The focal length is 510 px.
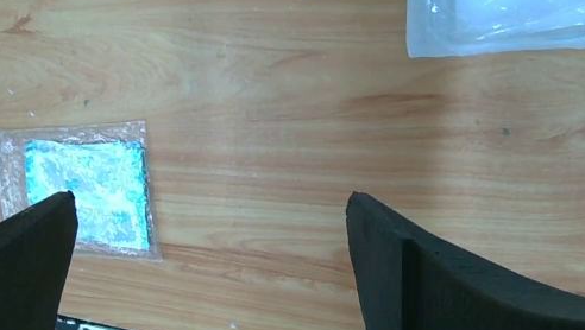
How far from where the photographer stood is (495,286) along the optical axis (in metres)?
0.08

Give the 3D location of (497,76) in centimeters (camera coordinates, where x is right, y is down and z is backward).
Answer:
(9.5, -4.2, -24.9)

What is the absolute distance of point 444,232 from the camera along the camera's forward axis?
275 mm

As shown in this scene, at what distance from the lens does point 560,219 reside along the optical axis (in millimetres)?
260

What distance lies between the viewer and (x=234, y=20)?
0.27 meters

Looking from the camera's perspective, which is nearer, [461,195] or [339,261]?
[461,195]

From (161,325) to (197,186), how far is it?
10.3cm

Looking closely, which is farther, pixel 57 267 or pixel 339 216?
pixel 339 216

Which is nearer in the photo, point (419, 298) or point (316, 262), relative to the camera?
point (419, 298)

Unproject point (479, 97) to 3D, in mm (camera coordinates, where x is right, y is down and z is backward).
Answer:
(88, -32, -253)

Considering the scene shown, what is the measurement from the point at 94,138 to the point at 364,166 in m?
0.16

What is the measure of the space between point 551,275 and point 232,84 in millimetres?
187

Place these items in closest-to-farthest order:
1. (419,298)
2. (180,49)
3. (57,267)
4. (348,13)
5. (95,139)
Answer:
(419,298) < (57,267) < (348,13) < (180,49) < (95,139)

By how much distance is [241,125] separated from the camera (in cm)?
28.4

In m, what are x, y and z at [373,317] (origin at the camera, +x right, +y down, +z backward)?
(0.019, 0.036, -0.127)

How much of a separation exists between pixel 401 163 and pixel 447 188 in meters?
0.03

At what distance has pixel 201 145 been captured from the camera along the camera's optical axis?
293mm

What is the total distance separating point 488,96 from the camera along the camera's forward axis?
0.25m

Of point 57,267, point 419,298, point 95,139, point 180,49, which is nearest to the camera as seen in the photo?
point 419,298

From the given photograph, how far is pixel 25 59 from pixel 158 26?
0.10m

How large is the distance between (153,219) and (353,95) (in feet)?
0.47

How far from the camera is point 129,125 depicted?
299mm

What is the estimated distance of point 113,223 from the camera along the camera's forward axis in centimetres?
31.5
